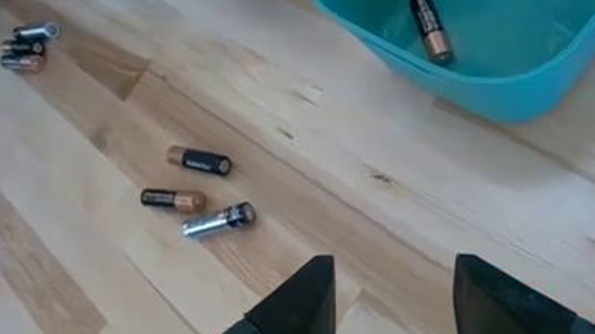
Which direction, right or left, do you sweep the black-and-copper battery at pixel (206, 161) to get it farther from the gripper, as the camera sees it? left
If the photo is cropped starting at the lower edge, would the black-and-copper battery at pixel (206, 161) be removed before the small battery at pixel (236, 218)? no
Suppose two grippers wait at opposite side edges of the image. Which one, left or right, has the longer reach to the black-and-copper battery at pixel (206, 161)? right
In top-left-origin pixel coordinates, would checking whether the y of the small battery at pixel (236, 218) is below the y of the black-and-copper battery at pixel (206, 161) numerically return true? no
